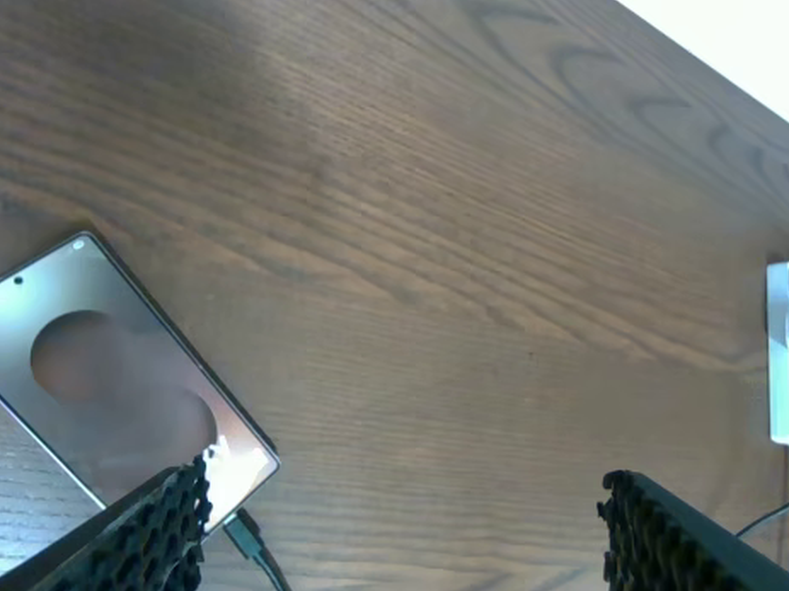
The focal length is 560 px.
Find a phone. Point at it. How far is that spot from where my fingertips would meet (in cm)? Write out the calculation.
Where the fingertips would meet: at (414, 501), depth ≈ 9.5 cm
Phone: at (62, 332), depth ≈ 26.8 cm
Ahead = object depth - fingertip depth = 26.8 - 9.5 = 17.3 cm
Right of the fingertips ≈ -17.4 cm
Down from the fingertips ≈ -2.0 cm
Distance = sqrt(ahead^2 + right^2 + down^2) = sqrt(17.3^2 + (-17.4)^2 + (-2.0)^2) = 24.6 cm
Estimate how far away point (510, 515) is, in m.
0.411
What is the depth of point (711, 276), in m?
0.588
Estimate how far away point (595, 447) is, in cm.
46.7
